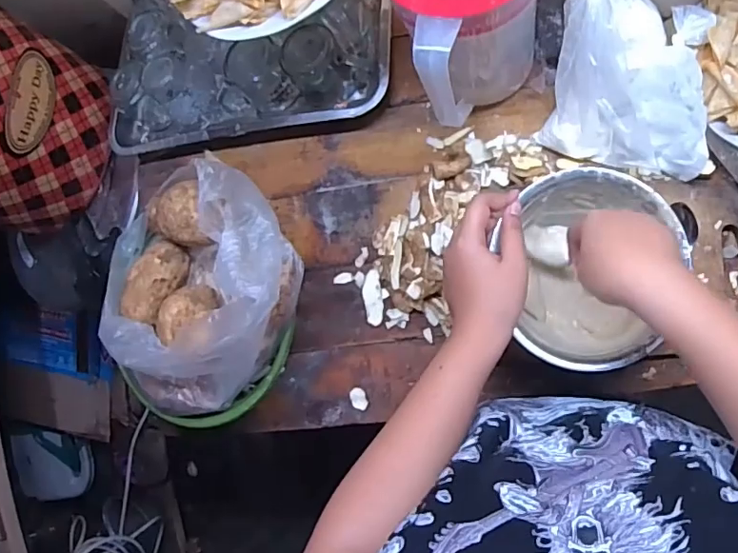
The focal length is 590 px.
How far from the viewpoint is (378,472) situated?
1.350ft

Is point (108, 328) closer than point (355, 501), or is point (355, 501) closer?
point (355, 501)

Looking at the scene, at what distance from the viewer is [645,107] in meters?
0.511

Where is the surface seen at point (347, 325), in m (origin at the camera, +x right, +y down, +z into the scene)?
(-0.024, 0.052, 0.638)

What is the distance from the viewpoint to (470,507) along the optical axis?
0.287 meters

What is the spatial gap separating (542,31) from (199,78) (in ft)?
1.338

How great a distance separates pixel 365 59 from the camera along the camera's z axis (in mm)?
654

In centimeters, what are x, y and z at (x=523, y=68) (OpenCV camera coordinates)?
(15.3, -22.0, 57.5)

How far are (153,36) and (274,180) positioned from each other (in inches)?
10.03

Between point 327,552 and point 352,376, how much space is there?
0.273 metres

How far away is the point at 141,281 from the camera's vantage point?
596 millimetres

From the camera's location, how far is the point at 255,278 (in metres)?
0.504

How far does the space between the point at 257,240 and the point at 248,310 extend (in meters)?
0.067

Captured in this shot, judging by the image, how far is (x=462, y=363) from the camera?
0.446 m

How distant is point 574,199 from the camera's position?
1.761 feet

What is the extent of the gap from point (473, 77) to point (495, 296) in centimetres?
24.3

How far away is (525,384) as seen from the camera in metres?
0.608

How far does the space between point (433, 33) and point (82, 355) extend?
118.2 centimetres

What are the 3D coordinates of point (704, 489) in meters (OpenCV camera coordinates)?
(0.166, 0.113, 0.252)
